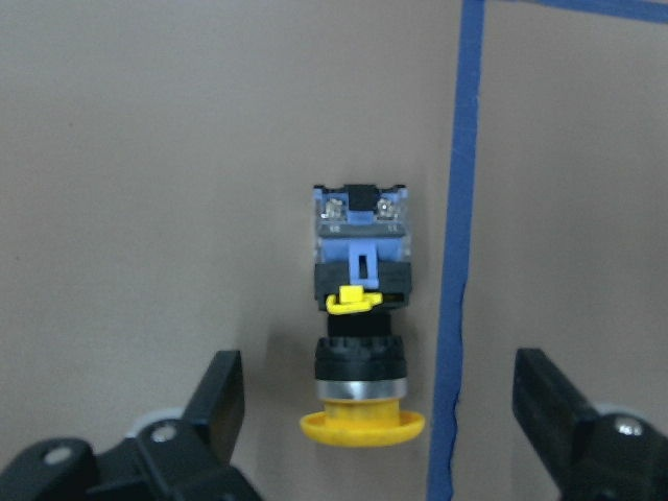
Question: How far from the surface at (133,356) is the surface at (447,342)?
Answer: Around 11.1 cm, point to point.

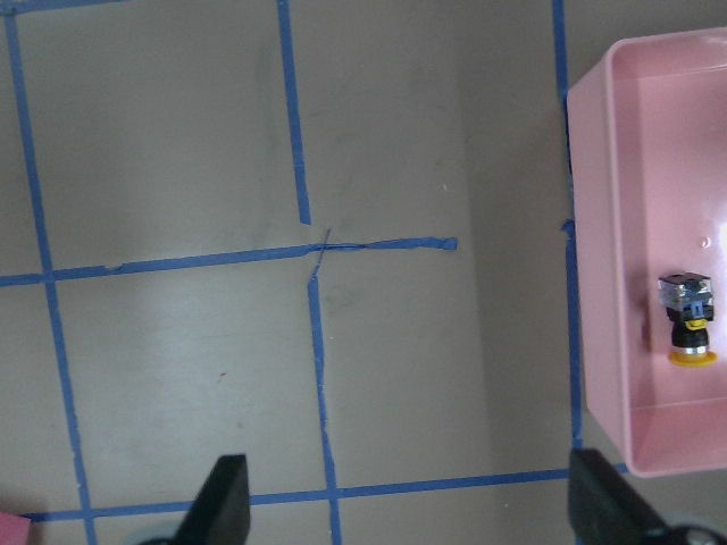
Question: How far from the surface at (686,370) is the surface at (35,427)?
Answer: Around 62.0 cm, point to point.

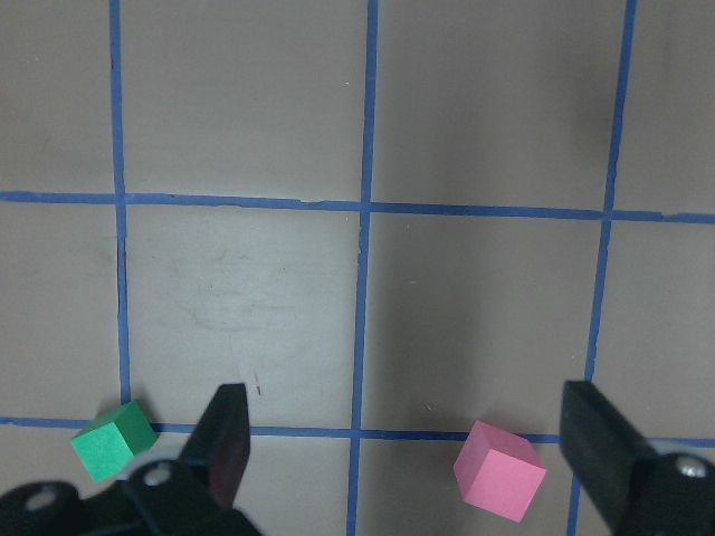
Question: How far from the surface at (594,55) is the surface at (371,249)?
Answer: Around 27.9 cm, point to point.

